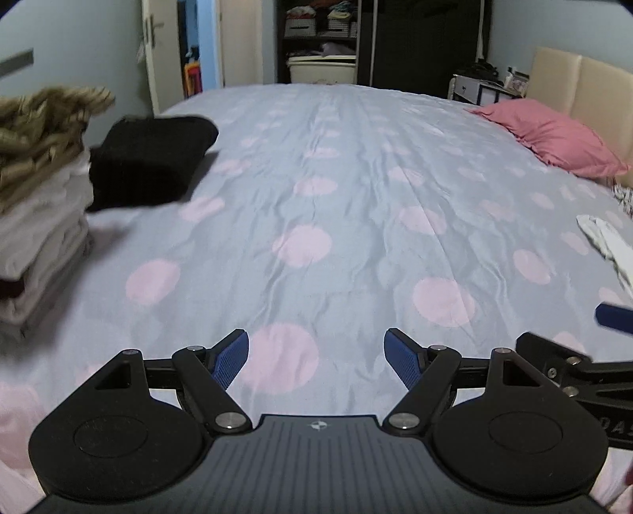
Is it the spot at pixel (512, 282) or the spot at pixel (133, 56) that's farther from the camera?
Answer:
spot at pixel (133, 56)
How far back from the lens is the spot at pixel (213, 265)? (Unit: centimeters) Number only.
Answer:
32.7
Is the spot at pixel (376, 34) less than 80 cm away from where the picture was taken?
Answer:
no
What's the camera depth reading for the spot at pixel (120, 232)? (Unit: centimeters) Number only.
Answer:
37.3
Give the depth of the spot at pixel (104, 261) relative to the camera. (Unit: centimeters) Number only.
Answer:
32.8
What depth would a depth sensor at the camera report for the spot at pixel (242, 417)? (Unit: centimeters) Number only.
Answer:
6.1
